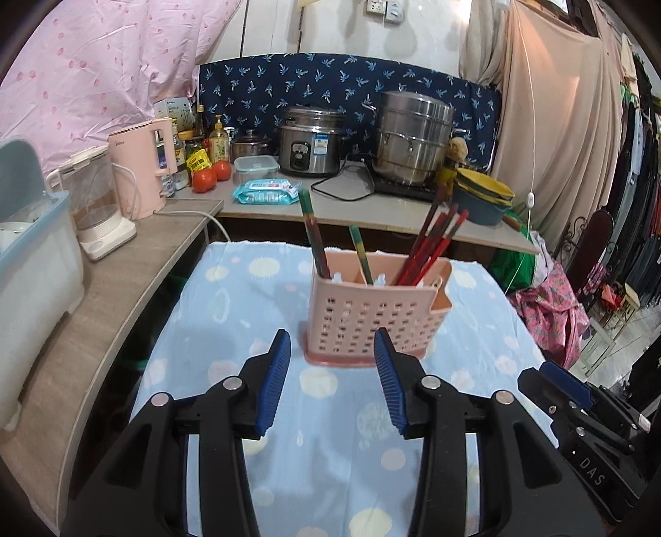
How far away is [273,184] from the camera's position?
27.81 inches

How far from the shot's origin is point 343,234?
74.2 cm

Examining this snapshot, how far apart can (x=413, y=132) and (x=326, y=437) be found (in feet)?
2.72

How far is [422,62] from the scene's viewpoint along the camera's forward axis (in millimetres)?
882

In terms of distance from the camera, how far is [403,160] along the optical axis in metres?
0.77

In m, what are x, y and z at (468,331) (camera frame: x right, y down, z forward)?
(0.253, 0.116, 0.409)

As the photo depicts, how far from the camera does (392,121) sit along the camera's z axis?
0.72m

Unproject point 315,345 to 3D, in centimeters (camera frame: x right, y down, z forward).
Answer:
(-1.9, 9.8, 31.3)

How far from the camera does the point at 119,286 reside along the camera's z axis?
32.6cm

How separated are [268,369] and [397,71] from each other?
3.970ft

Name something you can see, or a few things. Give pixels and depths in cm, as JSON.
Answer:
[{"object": "red chopsticks", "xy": [434, 244], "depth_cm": 29.4}, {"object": "pink caddy", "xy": [374, 314], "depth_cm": 27.9}, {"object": "blue dotted cloth", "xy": [231, 331], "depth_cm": 35.0}]

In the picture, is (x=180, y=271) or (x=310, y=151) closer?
(x=180, y=271)

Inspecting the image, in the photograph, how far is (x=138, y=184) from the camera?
1.533 ft

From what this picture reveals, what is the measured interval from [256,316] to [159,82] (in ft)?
3.27

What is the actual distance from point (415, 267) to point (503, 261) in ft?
2.74

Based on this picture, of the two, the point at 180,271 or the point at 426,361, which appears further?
the point at 180,271

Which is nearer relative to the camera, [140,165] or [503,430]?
[503,430]

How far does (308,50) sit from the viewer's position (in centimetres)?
86.2
